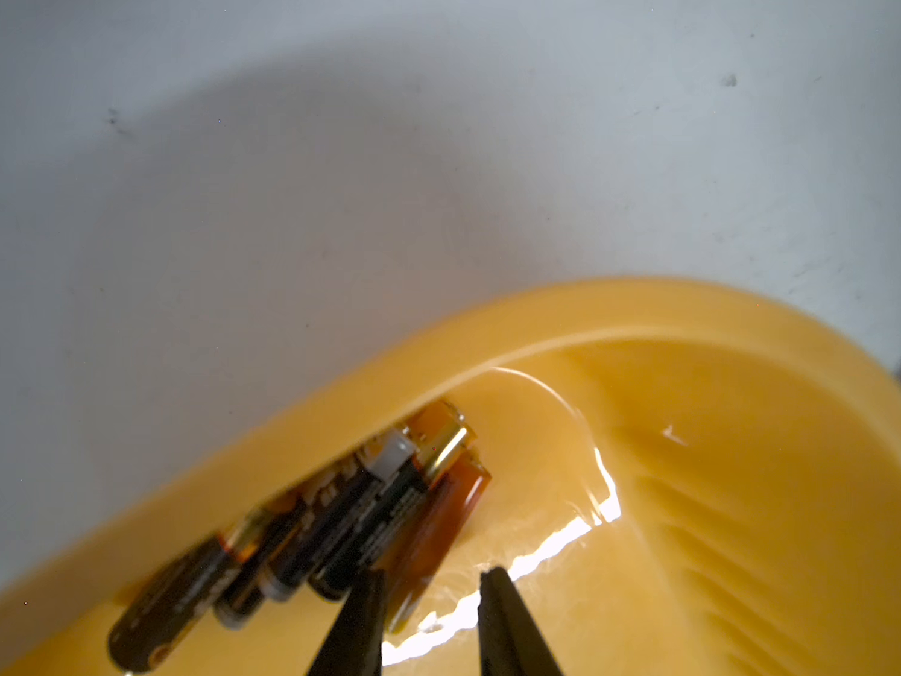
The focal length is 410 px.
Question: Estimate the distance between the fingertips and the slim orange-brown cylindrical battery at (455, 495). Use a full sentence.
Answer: Measured from the fingertips, the slim orange-brown cylindrical battery at (455, 495) is 0.02 meters away.

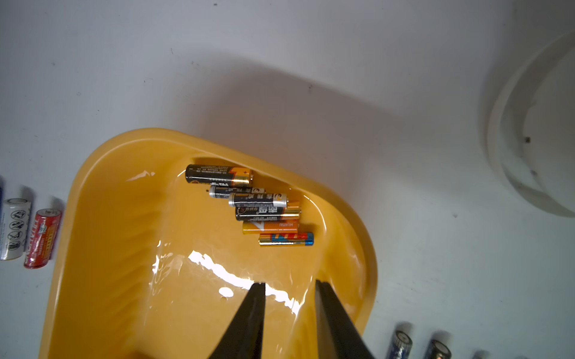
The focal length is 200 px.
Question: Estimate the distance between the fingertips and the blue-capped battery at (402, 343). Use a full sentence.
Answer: Measured from the fingertips, the blue-capped battery at (402, 343) is 0.14 meters away.

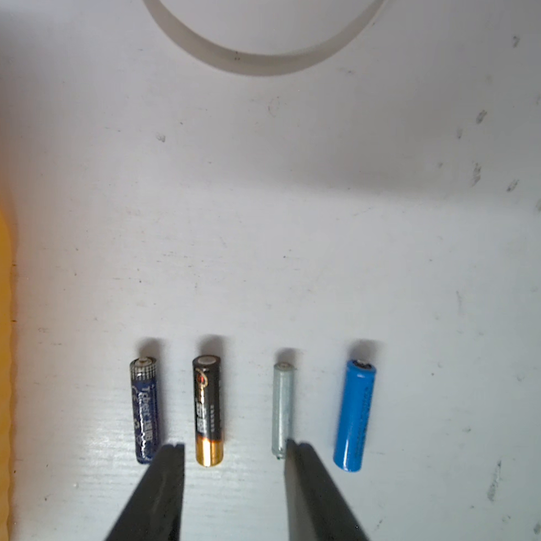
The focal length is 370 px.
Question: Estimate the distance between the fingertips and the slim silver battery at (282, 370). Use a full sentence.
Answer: Measured from the fingertips, the slim silver battery at (282, 370) is 0.09 meters away.

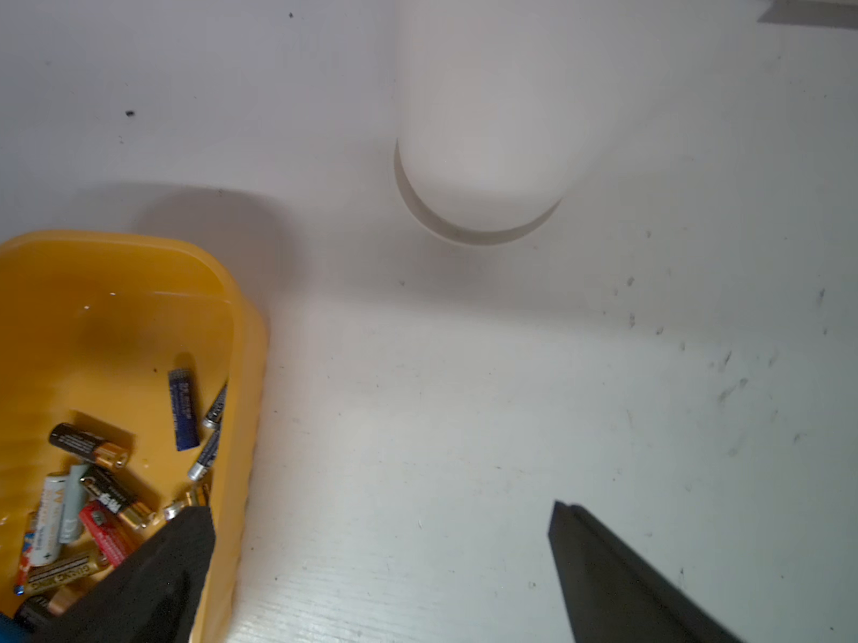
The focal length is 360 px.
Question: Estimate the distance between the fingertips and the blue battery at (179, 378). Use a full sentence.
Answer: Measured from the fingertips, the blue battery at (179, 378) is 0.19 meters away.

